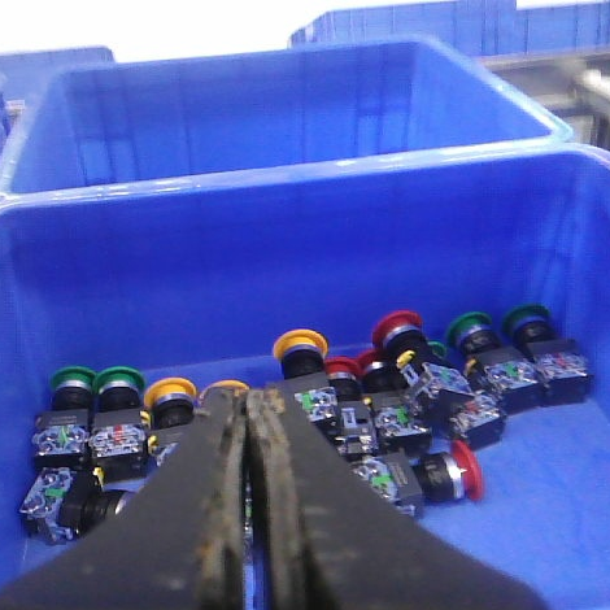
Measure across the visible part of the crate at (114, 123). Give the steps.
Real span ≈ 42.6 cm
Opposite edges: (12, 135), (518, 92)
Span in pixels = √((518 − 12)² + (135 − 92)²) = 508 px
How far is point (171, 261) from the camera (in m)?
0.454
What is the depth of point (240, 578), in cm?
8.0
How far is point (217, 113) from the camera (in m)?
0.731
